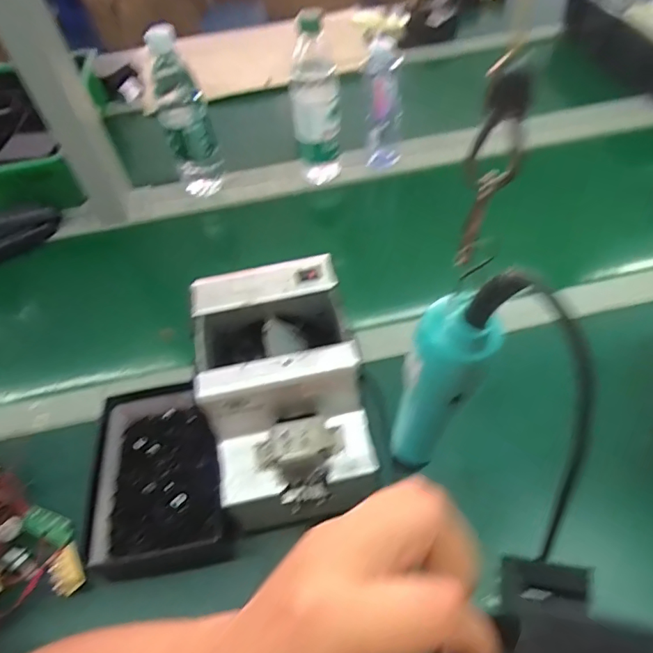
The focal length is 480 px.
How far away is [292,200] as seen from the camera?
2.621 feet

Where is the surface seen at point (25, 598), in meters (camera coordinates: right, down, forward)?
(-0.254, 0.230, 0.407)

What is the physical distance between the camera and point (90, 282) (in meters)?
0.897

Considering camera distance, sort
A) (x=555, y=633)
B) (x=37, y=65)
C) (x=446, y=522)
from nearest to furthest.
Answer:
(x=555, y=633)
(x=446, y=522)
(x=37, y=65)

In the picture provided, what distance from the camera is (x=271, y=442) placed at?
38.1 centimetres

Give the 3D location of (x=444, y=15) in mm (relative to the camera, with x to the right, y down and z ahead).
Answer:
(269, -710, 1100)

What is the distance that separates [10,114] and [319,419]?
0.885 meters

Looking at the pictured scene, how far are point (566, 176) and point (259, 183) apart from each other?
0.516m

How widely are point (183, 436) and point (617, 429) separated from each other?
0.482 meters

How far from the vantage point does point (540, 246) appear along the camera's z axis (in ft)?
2.830

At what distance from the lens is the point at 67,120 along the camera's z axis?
663 mm

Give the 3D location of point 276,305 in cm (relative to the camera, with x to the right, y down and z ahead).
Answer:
(-4.2, -1.8, 40.8)

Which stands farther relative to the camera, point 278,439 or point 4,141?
point 4,141

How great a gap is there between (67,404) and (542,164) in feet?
2.619

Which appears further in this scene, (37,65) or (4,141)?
(4,141)

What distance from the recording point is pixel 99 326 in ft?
3.493

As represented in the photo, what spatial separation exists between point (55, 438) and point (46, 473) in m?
0.036

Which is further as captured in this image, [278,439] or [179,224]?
[179,224]

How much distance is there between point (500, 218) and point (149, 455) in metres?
0.687

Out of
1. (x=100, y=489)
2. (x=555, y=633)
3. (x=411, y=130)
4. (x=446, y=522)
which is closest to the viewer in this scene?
(x=555, y=633)

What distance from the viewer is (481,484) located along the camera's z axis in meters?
0.449

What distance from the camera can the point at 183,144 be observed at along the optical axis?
0.706 m

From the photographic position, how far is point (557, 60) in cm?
112.4
